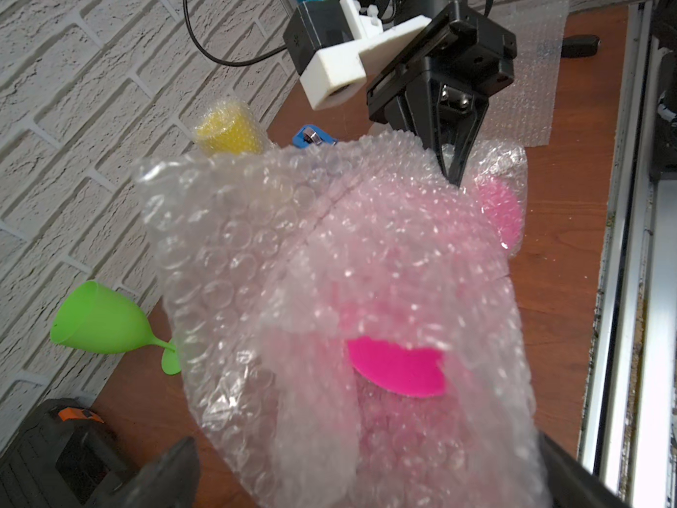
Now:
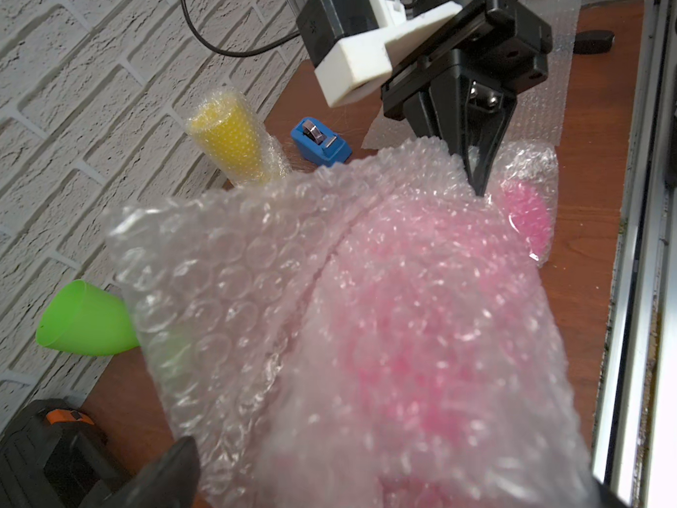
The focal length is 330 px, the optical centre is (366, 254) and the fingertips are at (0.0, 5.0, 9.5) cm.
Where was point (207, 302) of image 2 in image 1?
[215, 249]
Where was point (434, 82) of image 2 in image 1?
[409, 86]
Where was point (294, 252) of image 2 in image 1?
[288, 214]
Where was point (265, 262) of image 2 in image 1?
[264, 220]
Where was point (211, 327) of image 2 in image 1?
[218, 272]
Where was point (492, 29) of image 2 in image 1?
[457, 38]
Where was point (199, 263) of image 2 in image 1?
[209, 214]
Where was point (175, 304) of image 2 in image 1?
[189, 248]
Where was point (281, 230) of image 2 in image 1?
[278, 193]
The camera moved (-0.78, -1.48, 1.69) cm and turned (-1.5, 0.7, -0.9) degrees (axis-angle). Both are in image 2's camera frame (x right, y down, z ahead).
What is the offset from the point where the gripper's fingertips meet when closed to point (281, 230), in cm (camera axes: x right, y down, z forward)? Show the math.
Same point in image 1: (278, 193)
Lens distortion: small, but non-square pixels can throw off triangulation
Estimated depth ≈ 9.3 cm
Right of the camera = (x − centre x) × depth / focal length = (281 − 366) × 9.3 / 330 = -2.4 cm
Down from the camera = (y − centre y) × depth / focal length = (230 − 254) × 9.3 / 330 = -0.7 cm
From the fingertips = (right, down, depth) − fingertips = (-2.4, -0.7, 9.3) − (0.0, 5.0, 9.5) = (-2.4, -5.7, -0.2) cm
If I closed now, would that point be between the fingertips? no
